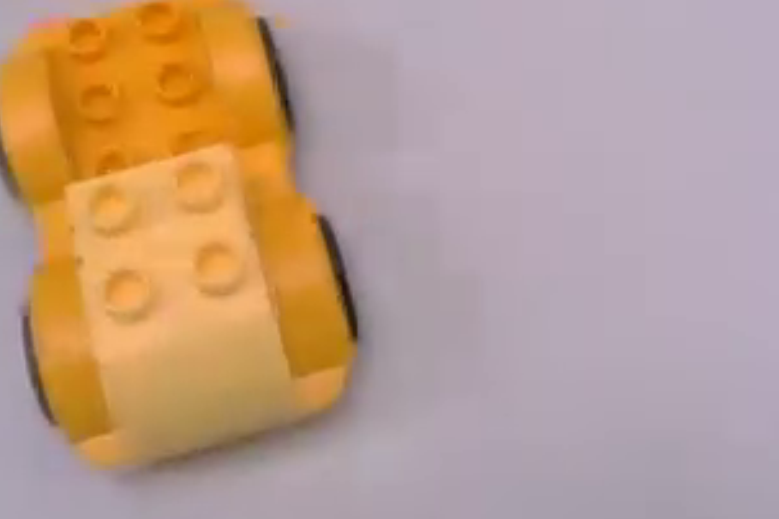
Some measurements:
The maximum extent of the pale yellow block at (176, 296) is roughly 5.1 cm.
